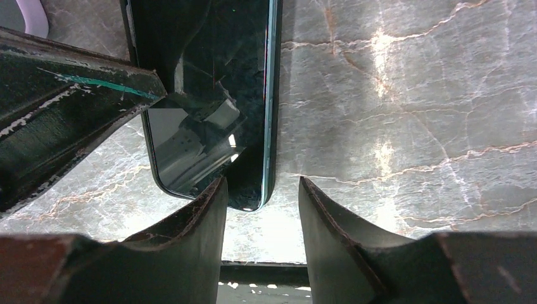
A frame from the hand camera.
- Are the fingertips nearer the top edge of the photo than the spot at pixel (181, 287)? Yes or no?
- Yes.
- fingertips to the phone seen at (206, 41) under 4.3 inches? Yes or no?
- Yes.
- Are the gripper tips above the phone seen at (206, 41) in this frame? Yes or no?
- No.
